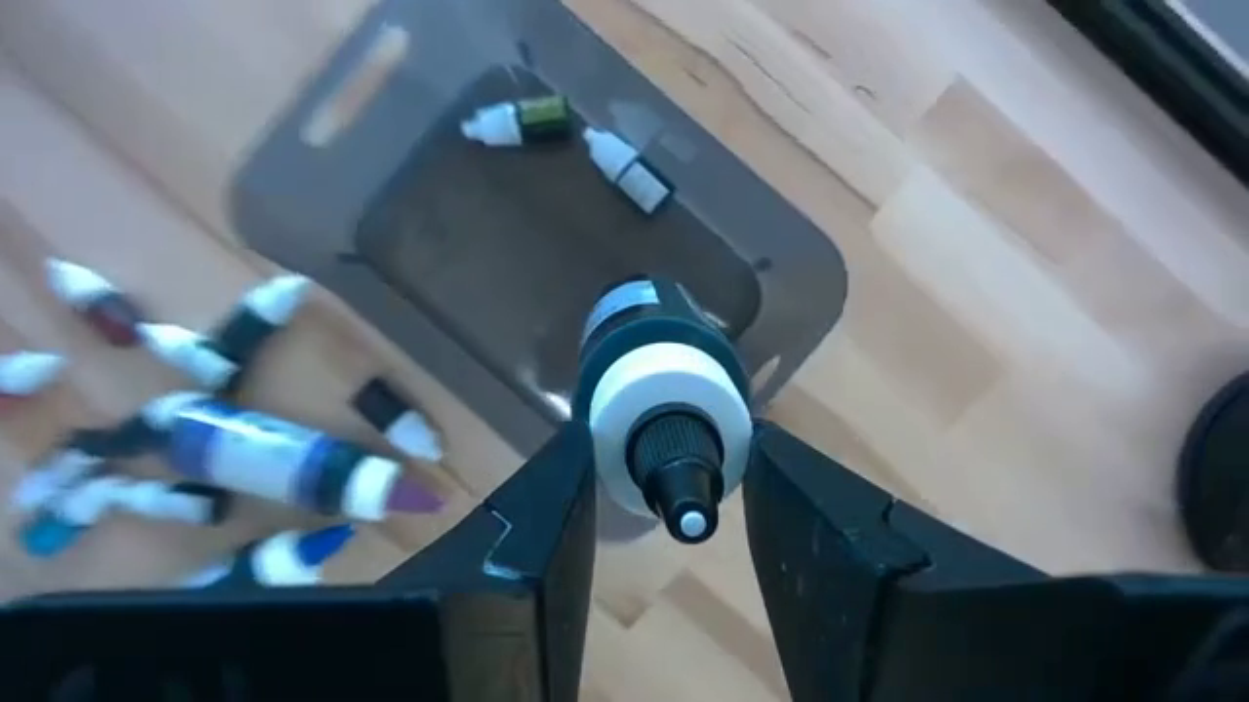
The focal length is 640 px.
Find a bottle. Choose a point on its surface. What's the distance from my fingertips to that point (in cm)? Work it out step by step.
Where the fingertips would meet: pixel (684, 457), depth ≈ 10.9 cm
Bottle: pixel (241, 449), depth ≈ 27.8 cm
Forward = object depth − fingertip depth = 27.8 − 10.9 = 16.9 cm
Right of the fingertips ≈ -17.9 cm
Down from the fingertips ≈ 2.6 cm
Straight-line distance = √(forward² + right² + down²) = √(16.9² + (-17.9)² + 2.6²) = 24.8 cm
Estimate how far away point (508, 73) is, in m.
0.303
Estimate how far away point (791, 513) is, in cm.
8.0
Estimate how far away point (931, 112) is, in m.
0.304
